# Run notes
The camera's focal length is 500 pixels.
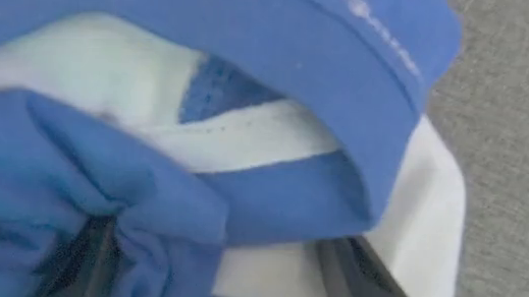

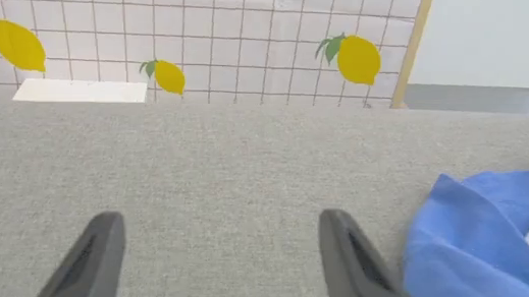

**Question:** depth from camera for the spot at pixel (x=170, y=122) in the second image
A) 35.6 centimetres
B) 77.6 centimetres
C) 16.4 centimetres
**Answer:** A

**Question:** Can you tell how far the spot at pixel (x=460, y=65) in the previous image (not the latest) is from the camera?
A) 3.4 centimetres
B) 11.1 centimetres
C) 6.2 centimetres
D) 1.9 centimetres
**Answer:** B

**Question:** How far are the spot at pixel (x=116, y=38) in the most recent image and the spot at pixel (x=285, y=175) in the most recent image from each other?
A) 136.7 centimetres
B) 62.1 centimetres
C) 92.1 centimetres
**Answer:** B

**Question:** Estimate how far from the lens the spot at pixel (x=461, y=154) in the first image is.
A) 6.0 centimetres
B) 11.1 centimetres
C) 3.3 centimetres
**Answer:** B

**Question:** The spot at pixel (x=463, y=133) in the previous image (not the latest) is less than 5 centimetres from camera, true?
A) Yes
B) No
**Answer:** B

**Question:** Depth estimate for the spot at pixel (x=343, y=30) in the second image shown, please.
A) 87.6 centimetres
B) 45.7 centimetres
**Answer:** A

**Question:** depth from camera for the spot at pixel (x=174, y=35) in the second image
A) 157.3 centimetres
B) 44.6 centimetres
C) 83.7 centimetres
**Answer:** C

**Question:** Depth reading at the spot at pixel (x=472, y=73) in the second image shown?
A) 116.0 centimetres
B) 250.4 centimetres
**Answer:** A

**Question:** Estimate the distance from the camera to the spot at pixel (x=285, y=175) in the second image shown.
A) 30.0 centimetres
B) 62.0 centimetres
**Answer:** A

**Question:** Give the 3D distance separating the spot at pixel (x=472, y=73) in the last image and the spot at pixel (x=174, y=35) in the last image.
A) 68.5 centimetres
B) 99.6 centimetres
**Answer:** A

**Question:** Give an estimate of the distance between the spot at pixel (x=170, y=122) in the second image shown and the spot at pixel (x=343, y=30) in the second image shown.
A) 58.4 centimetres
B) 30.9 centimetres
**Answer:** A

